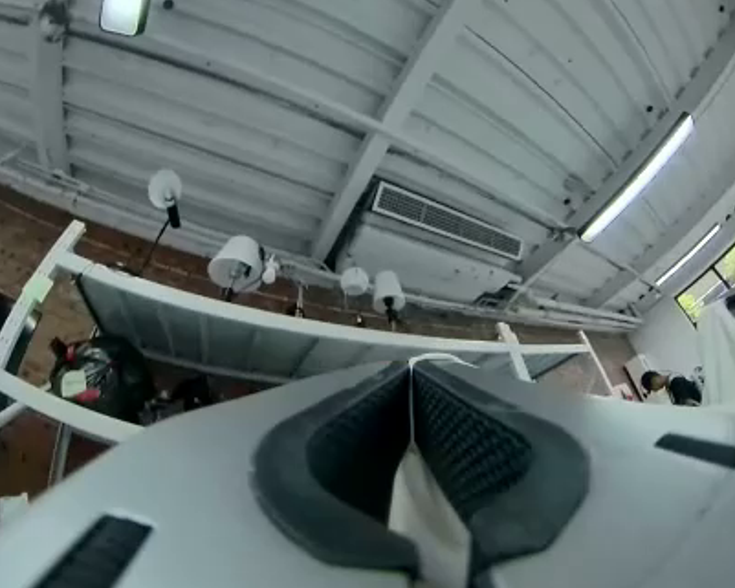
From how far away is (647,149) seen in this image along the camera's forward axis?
4.181ft

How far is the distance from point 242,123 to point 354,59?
0.699 metres

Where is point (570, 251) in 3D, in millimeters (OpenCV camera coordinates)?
(2087, -350, 2380)

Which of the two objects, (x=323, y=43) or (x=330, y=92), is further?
(x=330, y=92)

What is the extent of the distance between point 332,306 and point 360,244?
19.16 inches

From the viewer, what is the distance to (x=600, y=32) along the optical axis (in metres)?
0.758

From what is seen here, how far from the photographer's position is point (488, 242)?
69.53 inches

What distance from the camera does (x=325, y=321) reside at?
1.799 m

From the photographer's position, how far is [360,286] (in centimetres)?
124.8

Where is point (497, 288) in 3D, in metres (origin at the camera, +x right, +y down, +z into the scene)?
(1.076, -0.015, 2.164)

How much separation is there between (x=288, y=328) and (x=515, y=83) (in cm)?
166.1

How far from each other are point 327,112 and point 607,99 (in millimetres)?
1833

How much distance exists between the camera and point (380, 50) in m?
0.991

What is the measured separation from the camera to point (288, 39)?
3.076 feet

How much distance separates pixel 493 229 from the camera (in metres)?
1.760

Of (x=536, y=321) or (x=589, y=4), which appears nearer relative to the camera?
(x=589, y=4)

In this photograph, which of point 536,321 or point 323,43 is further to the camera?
point 536,321

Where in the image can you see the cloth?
(424, 504)
